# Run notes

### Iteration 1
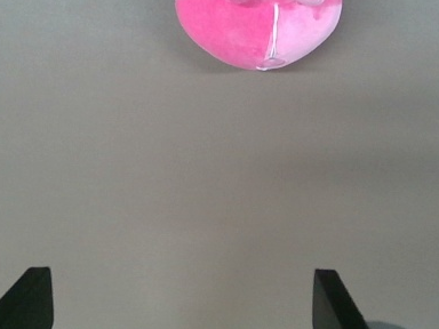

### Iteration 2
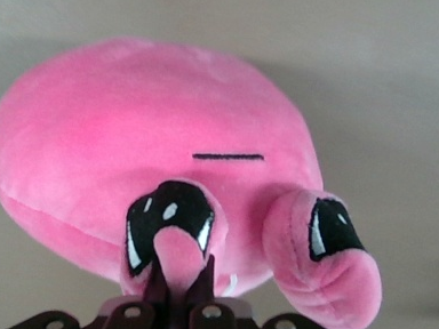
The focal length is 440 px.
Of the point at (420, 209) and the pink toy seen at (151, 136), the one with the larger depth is the point at (420, 209).
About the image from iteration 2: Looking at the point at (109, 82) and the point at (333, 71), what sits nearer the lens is the point at (109, 82).
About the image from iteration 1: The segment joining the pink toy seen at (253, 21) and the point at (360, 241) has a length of 379 mm.
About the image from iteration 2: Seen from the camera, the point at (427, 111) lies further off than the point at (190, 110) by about 227 mm.
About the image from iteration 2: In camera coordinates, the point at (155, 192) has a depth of 165 mm.
